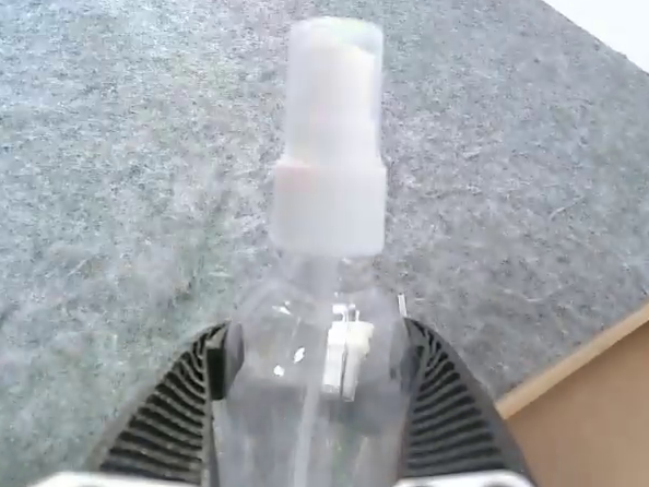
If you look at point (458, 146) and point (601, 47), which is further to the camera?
point (601, 47)

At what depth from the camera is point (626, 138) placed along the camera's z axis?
0.34m

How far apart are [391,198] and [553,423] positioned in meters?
0.14

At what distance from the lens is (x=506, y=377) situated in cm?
23.1

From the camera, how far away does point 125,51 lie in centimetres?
31.5

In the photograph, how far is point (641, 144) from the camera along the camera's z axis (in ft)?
1.10

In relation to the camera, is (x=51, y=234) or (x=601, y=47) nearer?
(x=51, y=234)

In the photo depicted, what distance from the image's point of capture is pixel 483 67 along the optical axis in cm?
35.5

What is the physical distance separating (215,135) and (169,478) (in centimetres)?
23.4

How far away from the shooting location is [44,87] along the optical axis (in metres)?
0.29

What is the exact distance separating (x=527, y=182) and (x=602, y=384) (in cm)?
12.5

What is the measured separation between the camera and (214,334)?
122 millimetres

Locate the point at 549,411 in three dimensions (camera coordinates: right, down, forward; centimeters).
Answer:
(10.3, 7.7, 22.5)

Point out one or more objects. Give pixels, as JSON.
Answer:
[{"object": "clear bottle", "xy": [306, 430]}]

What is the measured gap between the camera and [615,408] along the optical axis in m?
0.23

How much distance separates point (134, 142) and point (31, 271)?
0.288 feet

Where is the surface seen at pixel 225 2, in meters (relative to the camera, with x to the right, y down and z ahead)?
(-0.070, -0.171, 0.355)
